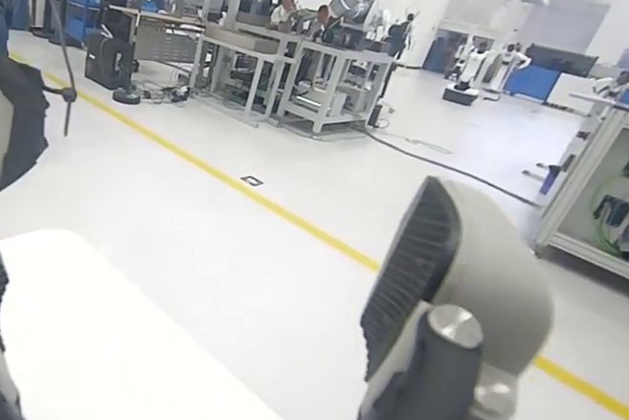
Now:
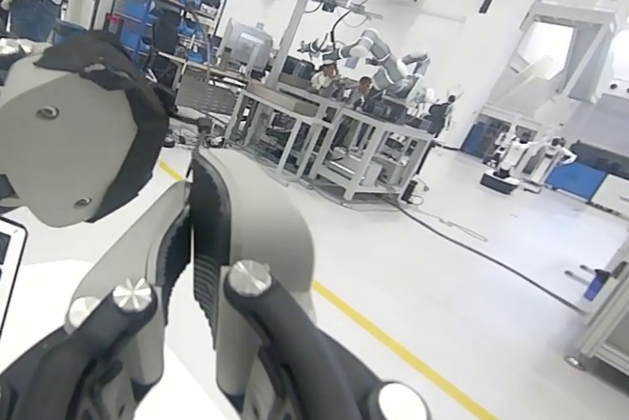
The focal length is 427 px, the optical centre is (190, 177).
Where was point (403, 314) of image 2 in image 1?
[376, 233]
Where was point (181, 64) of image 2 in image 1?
[134, 15]
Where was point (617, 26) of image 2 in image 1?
out of view
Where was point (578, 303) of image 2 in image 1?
[534, 199]
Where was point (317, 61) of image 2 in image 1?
out of view
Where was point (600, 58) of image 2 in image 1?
out of view
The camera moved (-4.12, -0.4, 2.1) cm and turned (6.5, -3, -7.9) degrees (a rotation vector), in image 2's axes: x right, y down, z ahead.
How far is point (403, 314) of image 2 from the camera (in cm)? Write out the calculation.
Same point in image 1: (376, 233)
Lens distortion: small
Without the rotation = (376, 233) rotated by (-6.5, 3, 7.9) degrees = (395, 313)
Parallax in x = 395 - 403 = -8 px, too small to triangulate
Depth by eye ≈ 233.0 cm
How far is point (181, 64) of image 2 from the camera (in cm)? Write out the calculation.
Same point in image 1: (134, 15)
Lens distortion: small
Without the rotation = (134, 15) rotated by (-6.5, 3, 7.9) degrees = (177, 64)
Parallax in x = 177 - 181 = -4 px, too small to triangulate
Depth by eye ≈ 430.5 cm
